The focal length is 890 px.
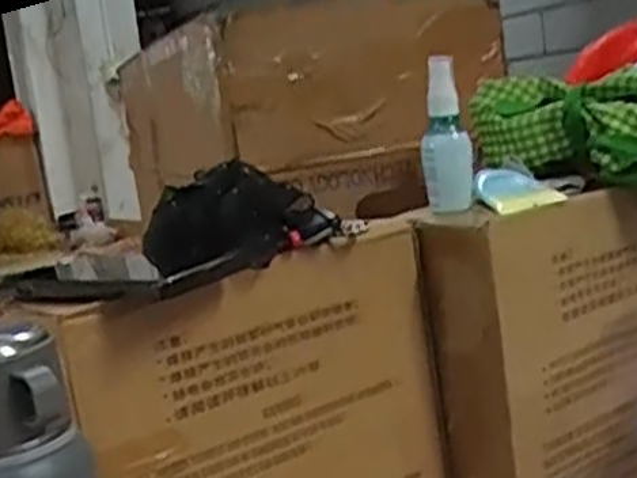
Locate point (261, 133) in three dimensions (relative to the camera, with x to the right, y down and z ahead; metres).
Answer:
(-0.053, -0.099, 0.834)

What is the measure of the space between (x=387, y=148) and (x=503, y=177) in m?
0.196

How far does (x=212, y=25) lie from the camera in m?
0.833

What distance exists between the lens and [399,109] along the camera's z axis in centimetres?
88.6

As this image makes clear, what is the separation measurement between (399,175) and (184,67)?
0.254 m

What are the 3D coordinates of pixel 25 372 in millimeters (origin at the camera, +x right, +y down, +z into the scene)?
(-143, 65, 437)

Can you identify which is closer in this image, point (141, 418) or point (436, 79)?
point (141, 418)

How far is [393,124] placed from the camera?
88.9 cm

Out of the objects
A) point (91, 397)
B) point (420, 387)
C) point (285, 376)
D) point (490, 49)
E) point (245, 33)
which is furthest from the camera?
point (490, 49)

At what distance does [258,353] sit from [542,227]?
0.231m

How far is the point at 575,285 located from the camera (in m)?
0.678

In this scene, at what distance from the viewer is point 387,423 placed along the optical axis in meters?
0.663

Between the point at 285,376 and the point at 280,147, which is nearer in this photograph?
the point at 285,376

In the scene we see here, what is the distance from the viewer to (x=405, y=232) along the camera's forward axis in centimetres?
67.4

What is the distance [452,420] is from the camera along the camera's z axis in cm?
69.6

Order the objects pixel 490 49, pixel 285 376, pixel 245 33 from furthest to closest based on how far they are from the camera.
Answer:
1. pixel 490 49
2. pixel 245 33
3. pixel 285 376

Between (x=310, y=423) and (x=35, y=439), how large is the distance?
22.6 centimetres

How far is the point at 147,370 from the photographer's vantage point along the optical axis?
0.560 m

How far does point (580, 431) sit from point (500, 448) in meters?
0.066

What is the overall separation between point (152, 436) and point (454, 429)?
253mm

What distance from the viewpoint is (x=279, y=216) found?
588 millimetres

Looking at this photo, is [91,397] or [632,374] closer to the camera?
[91,397]

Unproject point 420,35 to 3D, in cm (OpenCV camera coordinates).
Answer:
(10.0, -20.0, 87.1)
